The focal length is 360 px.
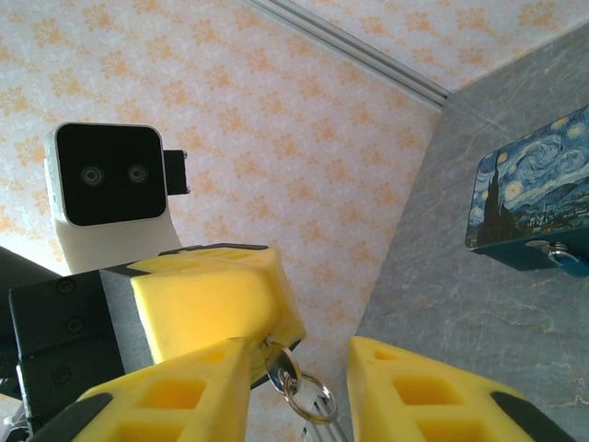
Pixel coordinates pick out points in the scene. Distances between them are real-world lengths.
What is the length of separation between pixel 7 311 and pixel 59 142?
0.095 m

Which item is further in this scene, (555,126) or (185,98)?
(185,98)

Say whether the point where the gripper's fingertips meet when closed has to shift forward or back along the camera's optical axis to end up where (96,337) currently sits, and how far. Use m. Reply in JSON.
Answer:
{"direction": "forward", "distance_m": 0.041}

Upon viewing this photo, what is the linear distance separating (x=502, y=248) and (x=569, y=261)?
0.057 m

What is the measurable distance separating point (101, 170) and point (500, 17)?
0.655m

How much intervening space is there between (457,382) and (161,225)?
0.146 metres

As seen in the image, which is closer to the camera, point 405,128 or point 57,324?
point 57,324

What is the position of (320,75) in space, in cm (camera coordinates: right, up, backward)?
(4.9, 31.0, -78.3)

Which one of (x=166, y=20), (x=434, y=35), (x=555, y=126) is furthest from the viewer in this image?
(x=166, y=20)

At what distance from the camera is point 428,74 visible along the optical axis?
2.572ft

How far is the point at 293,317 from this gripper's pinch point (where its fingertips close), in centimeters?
1.0

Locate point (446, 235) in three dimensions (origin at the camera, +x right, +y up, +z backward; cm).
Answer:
(24.2, -2.8, -58.5)

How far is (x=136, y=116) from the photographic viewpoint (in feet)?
2.319

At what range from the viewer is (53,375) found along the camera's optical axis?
124mm

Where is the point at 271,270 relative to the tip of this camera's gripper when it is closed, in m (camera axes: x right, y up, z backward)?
(-0.007, 0.021, -0.004)

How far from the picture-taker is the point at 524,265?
0.400 meters

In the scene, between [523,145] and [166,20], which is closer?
[523,145]

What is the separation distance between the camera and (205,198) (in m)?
0.731

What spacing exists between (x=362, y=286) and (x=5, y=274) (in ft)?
2.271

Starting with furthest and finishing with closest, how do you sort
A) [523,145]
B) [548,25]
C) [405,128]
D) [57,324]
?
1. [405,128]
2. [548,25]
3. [523,145]
4. [57,324]

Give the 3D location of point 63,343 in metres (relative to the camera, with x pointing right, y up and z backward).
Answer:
(-0.084, -0.045, -0.127)

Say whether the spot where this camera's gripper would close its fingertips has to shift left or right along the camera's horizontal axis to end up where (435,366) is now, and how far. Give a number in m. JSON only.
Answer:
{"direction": "right", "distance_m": 0.028}

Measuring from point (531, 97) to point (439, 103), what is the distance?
1.005 ft

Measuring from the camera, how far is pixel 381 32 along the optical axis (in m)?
0.724

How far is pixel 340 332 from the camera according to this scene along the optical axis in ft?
2.580

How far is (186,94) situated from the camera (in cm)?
72.7

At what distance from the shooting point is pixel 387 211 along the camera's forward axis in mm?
814
